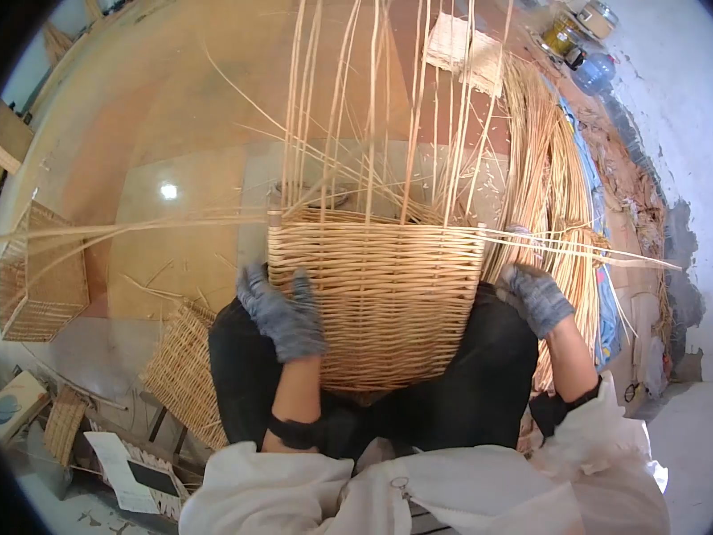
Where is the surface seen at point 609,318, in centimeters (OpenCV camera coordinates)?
(95.5, 18.8, 69.6)

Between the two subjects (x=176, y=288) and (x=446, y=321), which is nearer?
(x=446, y=321)

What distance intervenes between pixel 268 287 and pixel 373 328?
0.179 meters

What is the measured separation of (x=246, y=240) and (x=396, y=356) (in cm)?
56.0

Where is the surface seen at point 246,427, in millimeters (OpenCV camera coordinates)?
(-145, 200, 286)

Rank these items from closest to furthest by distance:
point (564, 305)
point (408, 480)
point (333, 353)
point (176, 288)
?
point (408, 480)
point (564, 305)
point (333, 353)
point (176, 288)

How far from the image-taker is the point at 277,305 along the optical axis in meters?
0.302

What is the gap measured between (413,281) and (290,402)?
241mm

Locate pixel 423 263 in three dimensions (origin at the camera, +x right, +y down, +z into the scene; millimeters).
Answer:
(97, -6, 390)

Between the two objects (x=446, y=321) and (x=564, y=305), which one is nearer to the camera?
(x=564, y=305)

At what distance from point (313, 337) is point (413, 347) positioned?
0.194m

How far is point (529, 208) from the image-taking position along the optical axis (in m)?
0.769

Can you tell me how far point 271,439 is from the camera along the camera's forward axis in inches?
10.39

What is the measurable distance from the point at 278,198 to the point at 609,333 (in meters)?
1.290

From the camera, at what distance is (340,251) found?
376 mm

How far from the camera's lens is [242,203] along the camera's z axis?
2.579 feet

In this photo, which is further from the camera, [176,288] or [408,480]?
[176,288]

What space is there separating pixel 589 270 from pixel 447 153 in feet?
2.130

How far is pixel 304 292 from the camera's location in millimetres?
332

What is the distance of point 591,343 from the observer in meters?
0.680

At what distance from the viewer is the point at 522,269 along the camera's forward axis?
31.5 centimetres

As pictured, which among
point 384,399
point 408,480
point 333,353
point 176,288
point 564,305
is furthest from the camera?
point 176,288

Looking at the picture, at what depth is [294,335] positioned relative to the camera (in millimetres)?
297
